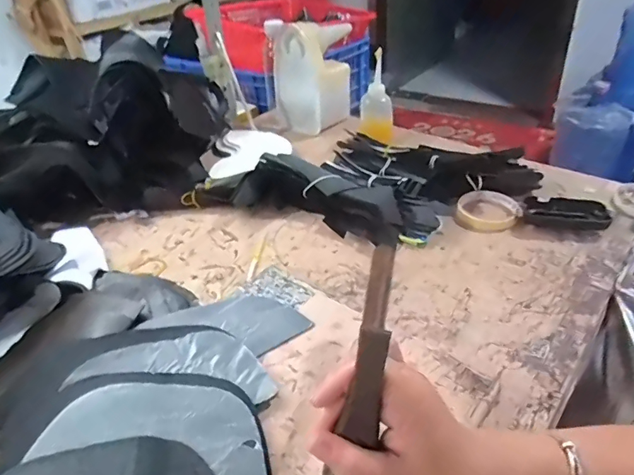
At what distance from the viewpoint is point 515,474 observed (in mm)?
299

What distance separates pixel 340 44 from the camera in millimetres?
1220

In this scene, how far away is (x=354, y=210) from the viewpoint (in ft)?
2.156

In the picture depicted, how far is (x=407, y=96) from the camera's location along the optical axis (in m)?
2.790

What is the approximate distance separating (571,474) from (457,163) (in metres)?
0.480

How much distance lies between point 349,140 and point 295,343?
443 mm

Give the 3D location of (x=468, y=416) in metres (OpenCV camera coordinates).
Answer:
(0.131, 0.155, 0.404)

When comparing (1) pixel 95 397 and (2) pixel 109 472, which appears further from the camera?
(1) pixel 95 397

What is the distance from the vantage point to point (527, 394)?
0.439 meters

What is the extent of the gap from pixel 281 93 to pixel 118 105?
1.132 feet

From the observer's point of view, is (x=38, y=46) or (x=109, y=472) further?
(x=38, y=46)

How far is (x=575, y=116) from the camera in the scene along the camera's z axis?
169.7cm

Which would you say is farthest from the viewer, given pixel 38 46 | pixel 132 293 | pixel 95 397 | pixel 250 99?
pixel 38 46

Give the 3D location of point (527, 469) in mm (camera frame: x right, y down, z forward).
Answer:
(136, 150, 302)

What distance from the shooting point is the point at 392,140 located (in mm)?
882

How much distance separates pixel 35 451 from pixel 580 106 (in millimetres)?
1907

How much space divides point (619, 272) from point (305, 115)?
1.991 feet

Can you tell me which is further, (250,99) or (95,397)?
(250,99)

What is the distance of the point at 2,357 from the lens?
1.665 ft

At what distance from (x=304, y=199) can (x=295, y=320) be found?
24.4 cm

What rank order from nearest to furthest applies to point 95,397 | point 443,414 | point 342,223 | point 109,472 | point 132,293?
point 443,414 < point 109,472 < point 95,397 < point 132,293 < point 342,223

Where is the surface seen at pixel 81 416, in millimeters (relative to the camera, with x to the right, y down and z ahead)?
(-201, 153, 401)

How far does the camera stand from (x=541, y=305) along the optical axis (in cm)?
52.2
